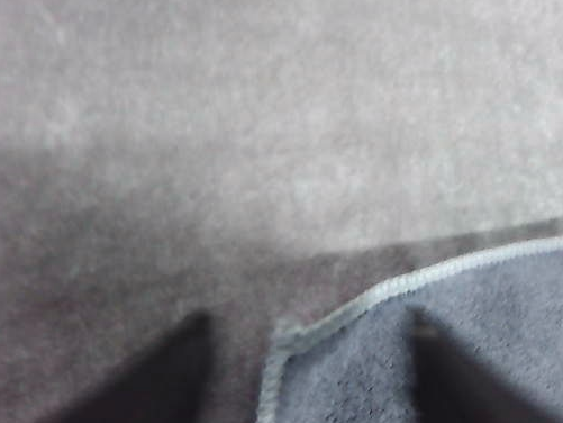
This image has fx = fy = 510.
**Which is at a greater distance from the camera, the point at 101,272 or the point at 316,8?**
The point at 316,8.

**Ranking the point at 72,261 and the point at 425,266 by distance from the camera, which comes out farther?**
The point at 425,266.

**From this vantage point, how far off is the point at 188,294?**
13.0 cm.

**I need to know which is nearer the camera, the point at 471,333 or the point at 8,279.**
The point at 8,279.

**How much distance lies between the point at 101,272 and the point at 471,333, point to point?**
13.1 cm.

